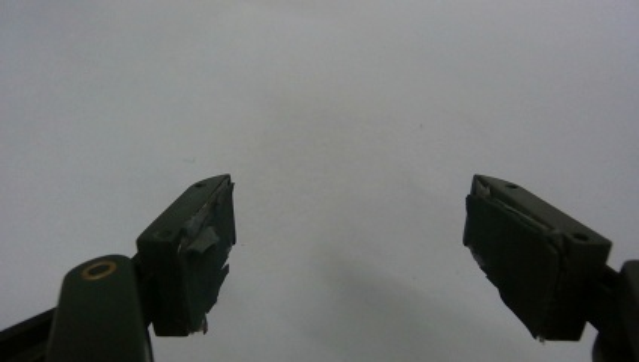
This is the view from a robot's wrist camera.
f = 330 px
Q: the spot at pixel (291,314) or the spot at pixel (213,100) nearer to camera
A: spot at pixel (291,314)
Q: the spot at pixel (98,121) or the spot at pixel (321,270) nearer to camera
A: spot at pixel (321,270)
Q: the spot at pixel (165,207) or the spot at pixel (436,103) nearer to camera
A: spot at pixel (165,207)
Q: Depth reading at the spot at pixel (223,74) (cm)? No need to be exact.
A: 19
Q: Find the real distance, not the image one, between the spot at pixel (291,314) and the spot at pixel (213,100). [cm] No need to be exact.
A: 12
